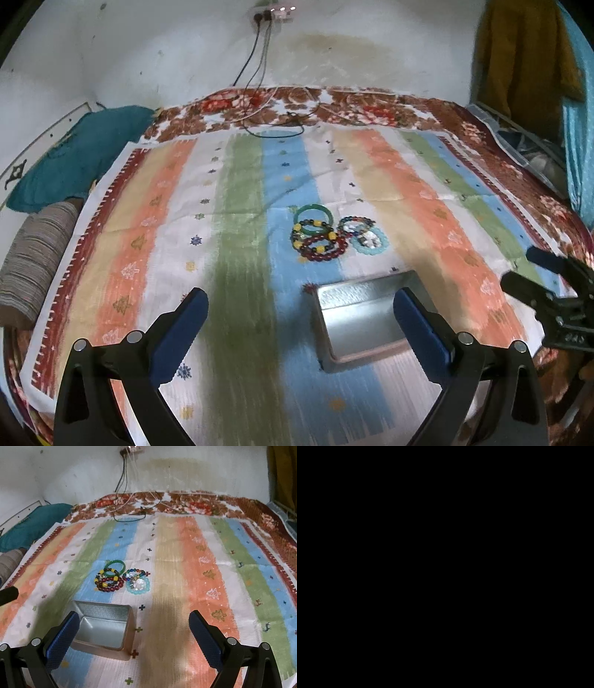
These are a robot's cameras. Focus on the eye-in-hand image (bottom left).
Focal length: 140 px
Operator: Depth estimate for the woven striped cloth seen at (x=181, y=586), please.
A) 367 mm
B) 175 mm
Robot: A
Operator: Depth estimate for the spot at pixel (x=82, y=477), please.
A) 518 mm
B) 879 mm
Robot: B
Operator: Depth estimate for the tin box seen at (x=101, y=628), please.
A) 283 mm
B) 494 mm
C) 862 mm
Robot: A
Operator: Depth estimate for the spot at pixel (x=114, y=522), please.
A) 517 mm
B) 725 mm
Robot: B
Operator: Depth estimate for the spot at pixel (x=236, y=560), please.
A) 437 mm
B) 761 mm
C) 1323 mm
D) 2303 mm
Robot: A
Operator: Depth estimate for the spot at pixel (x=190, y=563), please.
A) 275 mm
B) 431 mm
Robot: B
